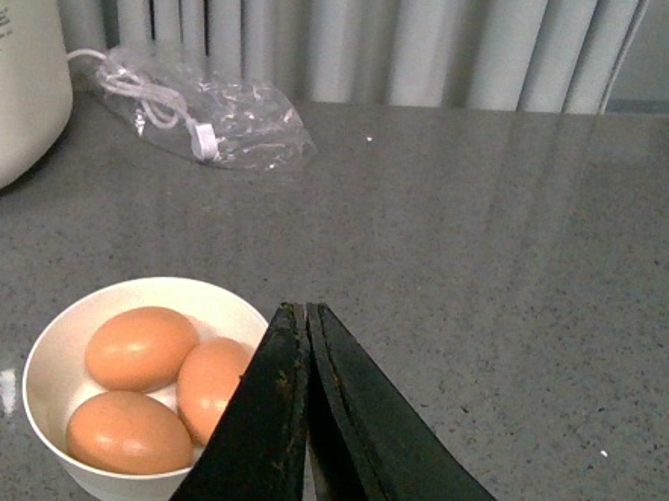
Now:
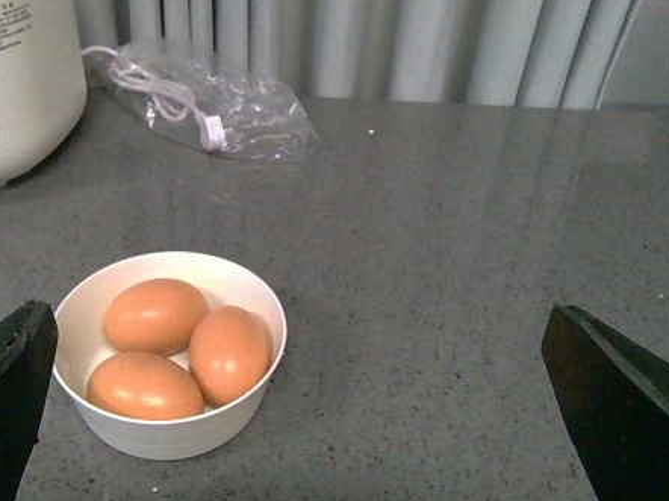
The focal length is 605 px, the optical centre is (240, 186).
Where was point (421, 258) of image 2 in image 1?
[423, 277]
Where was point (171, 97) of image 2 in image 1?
[162, 103]
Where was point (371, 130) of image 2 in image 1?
[369, 138]
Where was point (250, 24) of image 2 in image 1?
[243, 27]
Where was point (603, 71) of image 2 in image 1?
[607, 76]
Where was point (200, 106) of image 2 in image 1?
[191, 113]
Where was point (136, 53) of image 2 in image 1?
[125, 57]
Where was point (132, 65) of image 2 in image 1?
[121, 70]
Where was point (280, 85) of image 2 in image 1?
[275, 91]
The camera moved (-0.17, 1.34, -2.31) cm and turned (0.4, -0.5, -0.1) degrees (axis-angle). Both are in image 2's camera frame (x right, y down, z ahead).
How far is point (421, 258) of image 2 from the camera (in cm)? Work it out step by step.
Match in image 1: (423, 277)
Lens distortion: small
With the camera's turn undone = (423, 277) rotated by (-0.4, 0.5, 0.1) degrees = (429, 282)
Shift in y = 282 - 258 = 24 px
Pixels from centre = 282 - 186 = 96 px
Depth = (focal length × move down - pixels from centre × move ahead) / shift = (605 × 1.34 - 96 × (-2.31)) / 24 = (810.7 - (-221.76)) / 24 = 1032.46 / 24 = 43.0 cm
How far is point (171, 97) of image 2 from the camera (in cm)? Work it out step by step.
Match in image 1: (162, 103)
Lens distortion: small
With the camera's turn undone = (162, 103) rotated by (-0.4, 0.5, 0.1) degrees = (168, 107)
Shift in y = 107 - 97 = 10 px
Pixels from centre = 107 - 186 = -79 px
Depth = (focal length × move down - pixels from centre × move ahead) / shift = (605 × 1.34 - (-79) × (-2.31)) / 10 = (810.7 - 182.49) / 10 = 628.21 / 10 = 62.8 cm
